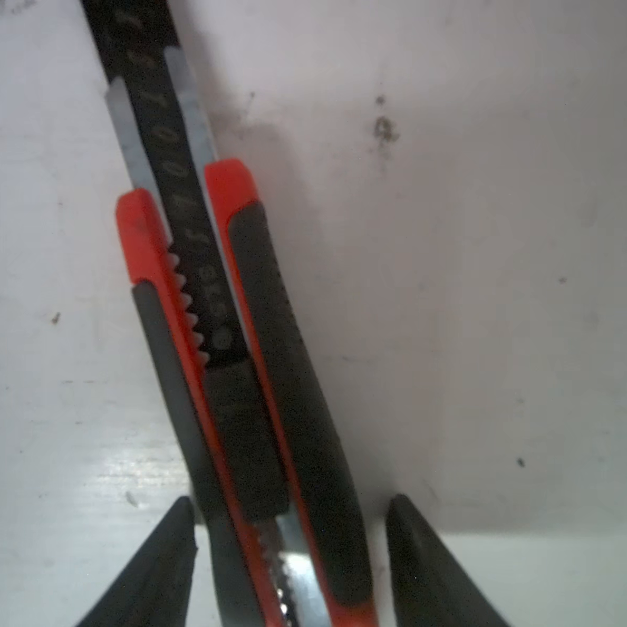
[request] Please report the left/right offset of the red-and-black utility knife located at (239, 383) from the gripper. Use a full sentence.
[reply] In the left-right direction, the red-and-black utility knife located at (239, 383) is displaced from the claw by 1.0 centimeters left.
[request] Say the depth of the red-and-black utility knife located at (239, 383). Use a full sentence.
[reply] The camera is separated from the red-and-black utility knife located at (239, 383) by 7.6 centimeters.
